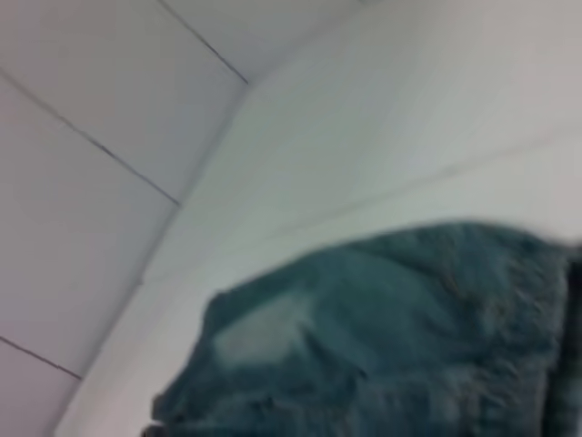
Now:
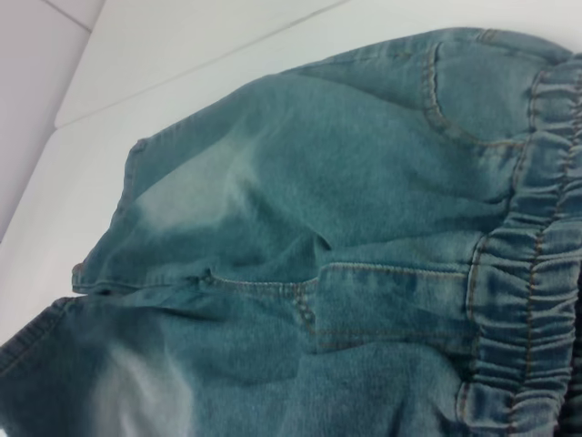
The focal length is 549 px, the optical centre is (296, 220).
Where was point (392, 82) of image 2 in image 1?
[418, 257]
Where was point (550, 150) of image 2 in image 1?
[524, 310]
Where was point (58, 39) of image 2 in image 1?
[153, 210]
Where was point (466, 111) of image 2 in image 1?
[469, 280]
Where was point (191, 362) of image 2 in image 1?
out of view
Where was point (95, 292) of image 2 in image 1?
[171, 418]
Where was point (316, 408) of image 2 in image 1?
out of view
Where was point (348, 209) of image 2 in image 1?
[382, 348]
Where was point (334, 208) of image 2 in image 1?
[371, 347]
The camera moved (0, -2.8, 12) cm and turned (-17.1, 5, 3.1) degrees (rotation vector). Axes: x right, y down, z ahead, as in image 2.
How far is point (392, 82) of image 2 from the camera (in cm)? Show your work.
Match in image 1: (418, 257)
Lens distortion: small
Without the rotation = (418, 257) rotated by (17.1, -5, -3.1) degrees = (368, 86)
Parallax in x = 368 - 392 = -24 px
Pixels from centre = 368 - 296 = 72 px
Depth = (focal length * move right - pixels from centre * move ahead) / parallax = (549 * 0 - 72 * 12) / (-24) = (0 - 864) / (-24) = -864 / (-24) = 36.0 cm
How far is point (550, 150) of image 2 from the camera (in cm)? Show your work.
Match in image 1: (524, 310)
Lens distortion: small
Without the rotation = (524, 310) rotated by (17.1, -5, -3.1) degrees = (469, 134)
Parallax in x = 469 - 550 = -81 px
Pixels from centre = 469 - 296 = 173 px
Depth = (focal length * move right - pixels from centre * move ahead) / parallax = (549 * 0 - 173 * 12) / (-81) = (0 - 2076) / (-81) = -2076 / (-81) = 25.6 cm
